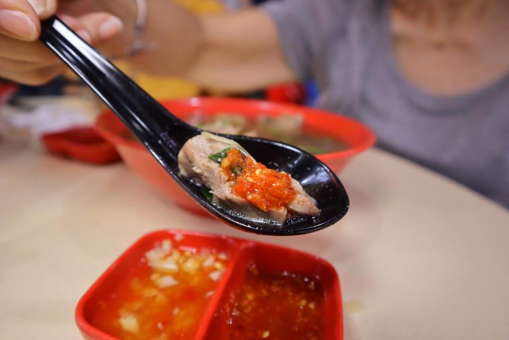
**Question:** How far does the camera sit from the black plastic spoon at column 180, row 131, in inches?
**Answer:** 7in

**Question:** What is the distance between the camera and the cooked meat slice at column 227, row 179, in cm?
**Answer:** 15cm

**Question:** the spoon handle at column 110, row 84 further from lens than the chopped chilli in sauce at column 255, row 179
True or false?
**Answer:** True

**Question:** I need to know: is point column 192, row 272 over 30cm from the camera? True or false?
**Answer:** False

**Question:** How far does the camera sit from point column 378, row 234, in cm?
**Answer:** 20cm

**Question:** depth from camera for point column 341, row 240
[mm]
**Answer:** 196mm

